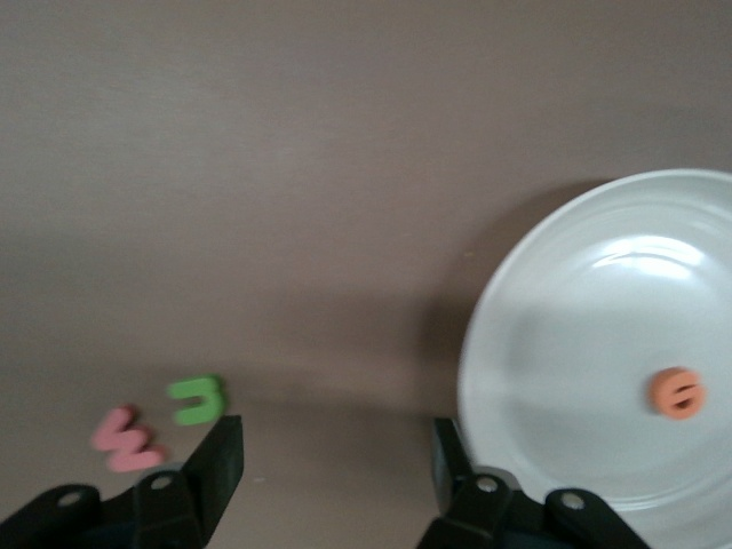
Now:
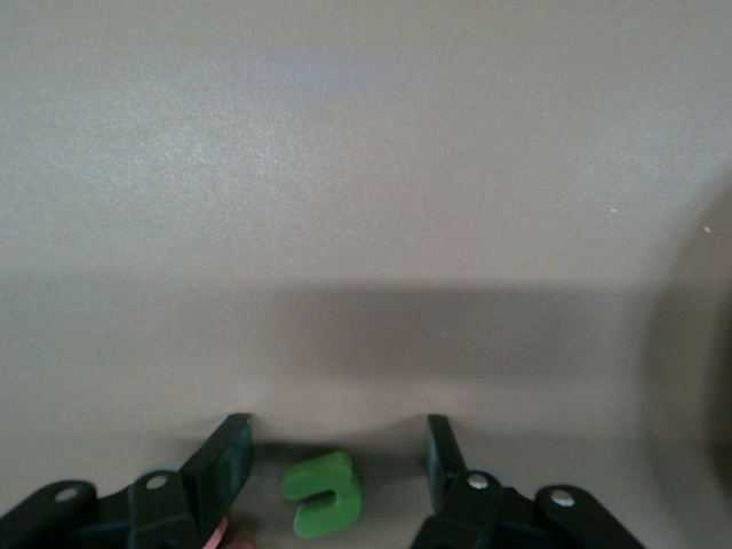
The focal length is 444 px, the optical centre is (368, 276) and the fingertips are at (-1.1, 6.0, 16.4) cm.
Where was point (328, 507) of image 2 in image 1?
[199, 407]
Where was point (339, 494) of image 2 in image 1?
[207, 400]
